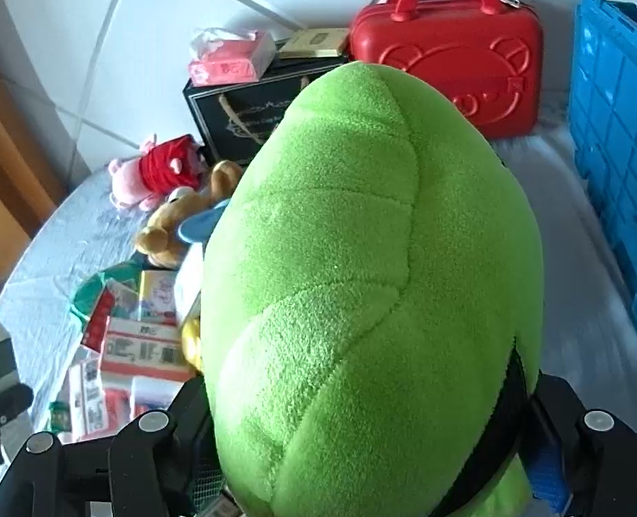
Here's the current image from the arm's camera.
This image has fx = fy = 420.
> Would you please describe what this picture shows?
A black gripper is around a large green plush object above a cloth-covered table that holds soft toys, small packages, a red case and a blue crate.
> Estimate depth: the big green plush toy @ 372,305. Give it in m. Digits only.
0.074
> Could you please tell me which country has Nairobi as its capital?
Kenya
> Say which is more distant from the camera: the spot at 237,254 or the spot at 520,60.
spot at 520,60
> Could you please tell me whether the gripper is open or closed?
The gripper is open, with its jaws spread wide around an object.
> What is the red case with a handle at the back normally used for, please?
Carrying and storing belongings
